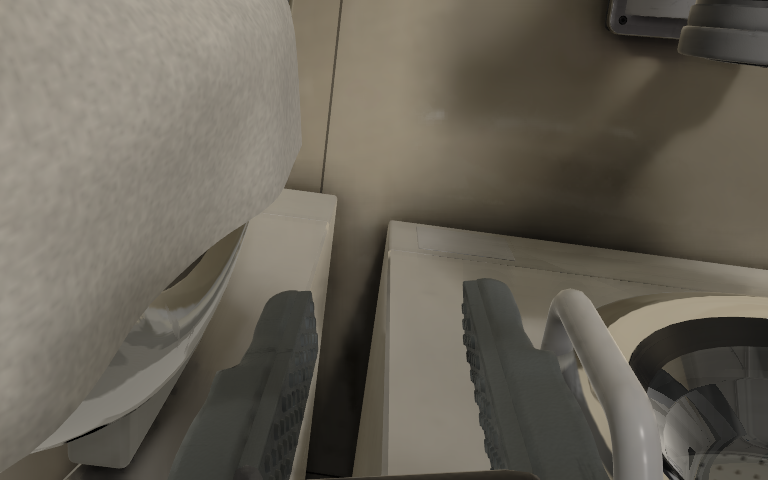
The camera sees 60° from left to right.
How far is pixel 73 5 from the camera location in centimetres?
11.8

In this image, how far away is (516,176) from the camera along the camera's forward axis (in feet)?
2.45

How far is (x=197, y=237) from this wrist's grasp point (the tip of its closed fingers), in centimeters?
6.7

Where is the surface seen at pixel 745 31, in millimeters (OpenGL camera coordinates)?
(163, 94, -301)

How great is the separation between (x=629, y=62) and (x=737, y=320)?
1.056ft

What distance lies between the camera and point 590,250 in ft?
2.43

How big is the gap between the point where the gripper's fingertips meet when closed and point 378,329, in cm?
47.3

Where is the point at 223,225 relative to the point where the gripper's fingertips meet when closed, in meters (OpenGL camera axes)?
(-0.053, 0.024, -0.047)

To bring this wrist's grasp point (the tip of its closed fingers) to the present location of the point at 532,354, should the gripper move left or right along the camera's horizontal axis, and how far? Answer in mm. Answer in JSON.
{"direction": "right", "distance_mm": 27}

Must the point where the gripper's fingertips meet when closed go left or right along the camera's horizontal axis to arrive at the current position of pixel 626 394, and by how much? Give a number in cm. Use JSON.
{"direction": "right", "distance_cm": 9.7}

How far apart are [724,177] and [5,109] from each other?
0.78 m

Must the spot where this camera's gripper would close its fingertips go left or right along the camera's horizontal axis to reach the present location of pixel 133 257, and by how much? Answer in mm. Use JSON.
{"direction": "left", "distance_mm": 61}

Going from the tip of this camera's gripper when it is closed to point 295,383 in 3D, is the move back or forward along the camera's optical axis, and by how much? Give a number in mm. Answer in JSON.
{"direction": "back", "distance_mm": 34}

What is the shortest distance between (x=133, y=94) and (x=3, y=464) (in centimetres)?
7.9

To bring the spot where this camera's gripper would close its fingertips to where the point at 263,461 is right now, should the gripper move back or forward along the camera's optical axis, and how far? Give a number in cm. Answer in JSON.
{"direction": "back", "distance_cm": 6.3}

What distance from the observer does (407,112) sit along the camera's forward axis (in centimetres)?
72.5

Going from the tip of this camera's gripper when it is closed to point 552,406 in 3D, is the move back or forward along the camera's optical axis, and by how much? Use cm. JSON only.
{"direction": "back", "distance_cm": 5.8}

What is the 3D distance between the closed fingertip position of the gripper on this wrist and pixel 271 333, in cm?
3.5

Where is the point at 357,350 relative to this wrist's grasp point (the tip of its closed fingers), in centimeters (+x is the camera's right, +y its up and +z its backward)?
(-3.4, -11.7, -65.6)

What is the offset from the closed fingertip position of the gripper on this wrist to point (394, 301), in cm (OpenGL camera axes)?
(0.7, -3.1, -37.2)
